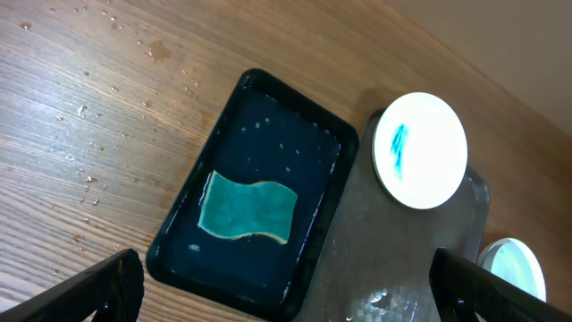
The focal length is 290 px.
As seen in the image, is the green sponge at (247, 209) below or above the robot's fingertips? The green sponge at (247, 209) appears above the robot's fingertips in the image.
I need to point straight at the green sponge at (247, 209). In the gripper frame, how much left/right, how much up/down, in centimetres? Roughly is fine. Move the gripper 5 cm left and 14 cm down.
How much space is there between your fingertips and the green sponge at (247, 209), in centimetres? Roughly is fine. About 26 cm from the green sponge at (247, 209).
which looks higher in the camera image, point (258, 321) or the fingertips In the camera image, the fingertips appear higher than point (258, 321).
